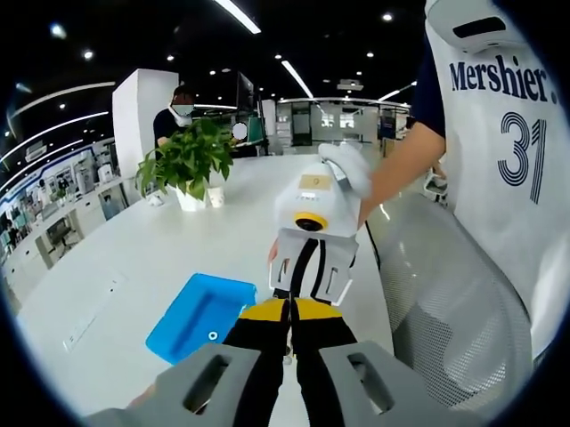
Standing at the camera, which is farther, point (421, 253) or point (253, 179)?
point (253, 179)

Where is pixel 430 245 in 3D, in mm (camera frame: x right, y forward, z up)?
(252, 257, -55)

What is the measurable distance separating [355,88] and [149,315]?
20.261 feet

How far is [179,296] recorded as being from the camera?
0.24 metres

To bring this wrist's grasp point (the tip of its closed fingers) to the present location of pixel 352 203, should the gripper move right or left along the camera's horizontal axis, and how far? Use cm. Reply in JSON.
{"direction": "right", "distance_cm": 5.2}

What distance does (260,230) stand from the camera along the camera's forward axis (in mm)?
516

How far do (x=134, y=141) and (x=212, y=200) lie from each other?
2.77 metres

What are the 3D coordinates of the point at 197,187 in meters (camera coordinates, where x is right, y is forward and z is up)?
(-0.299, 0.571, 0.092)

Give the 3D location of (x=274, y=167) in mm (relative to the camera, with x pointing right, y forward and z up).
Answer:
(-85, 1249, 321)

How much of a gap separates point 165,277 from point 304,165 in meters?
1.10

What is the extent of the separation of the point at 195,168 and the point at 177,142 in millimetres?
144

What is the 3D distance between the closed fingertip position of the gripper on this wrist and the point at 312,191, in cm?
8.1

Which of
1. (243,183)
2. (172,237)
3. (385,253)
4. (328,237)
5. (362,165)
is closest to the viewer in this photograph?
(362,165)

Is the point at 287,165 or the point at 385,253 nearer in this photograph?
the point at 385,253

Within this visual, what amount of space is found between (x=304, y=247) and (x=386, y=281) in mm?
236

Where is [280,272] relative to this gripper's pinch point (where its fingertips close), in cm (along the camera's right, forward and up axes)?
(-1.0, 7.0, -0.1)

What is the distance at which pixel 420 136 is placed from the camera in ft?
0.71

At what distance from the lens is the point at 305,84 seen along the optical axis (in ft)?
14.91

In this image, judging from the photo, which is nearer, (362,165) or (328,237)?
(362,165)

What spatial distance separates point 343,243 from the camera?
18.2 cm

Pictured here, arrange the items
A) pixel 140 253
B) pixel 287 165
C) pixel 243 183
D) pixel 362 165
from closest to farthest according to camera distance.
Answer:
pixel 362 165 < pixel 140 253 < pixel 243 183 < pixel 287 165

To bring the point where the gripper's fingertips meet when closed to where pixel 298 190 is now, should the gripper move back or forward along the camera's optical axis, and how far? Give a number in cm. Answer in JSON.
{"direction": "forward", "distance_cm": 2.8}

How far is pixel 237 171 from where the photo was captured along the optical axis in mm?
1234

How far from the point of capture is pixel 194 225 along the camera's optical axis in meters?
0.57

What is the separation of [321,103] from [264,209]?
5.65 meters

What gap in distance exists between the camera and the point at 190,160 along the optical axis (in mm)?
496

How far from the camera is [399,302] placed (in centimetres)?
26.3
